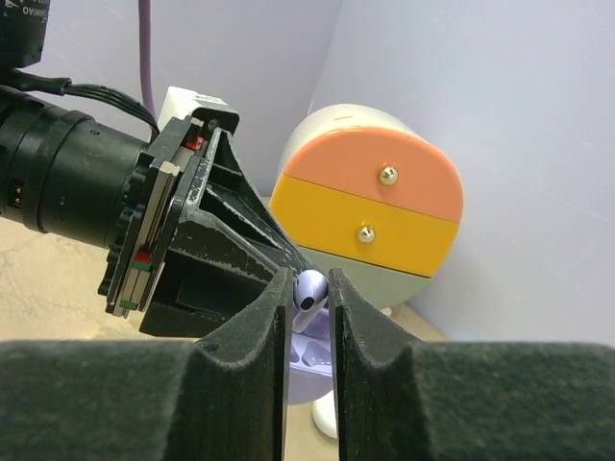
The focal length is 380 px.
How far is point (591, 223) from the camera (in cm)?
42.9
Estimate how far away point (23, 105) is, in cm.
15.8
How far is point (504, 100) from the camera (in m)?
0.490
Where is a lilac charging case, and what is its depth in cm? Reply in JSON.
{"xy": [310, 381], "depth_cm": 16.8}
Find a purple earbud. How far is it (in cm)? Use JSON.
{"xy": [310, 292], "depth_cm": 14.0}
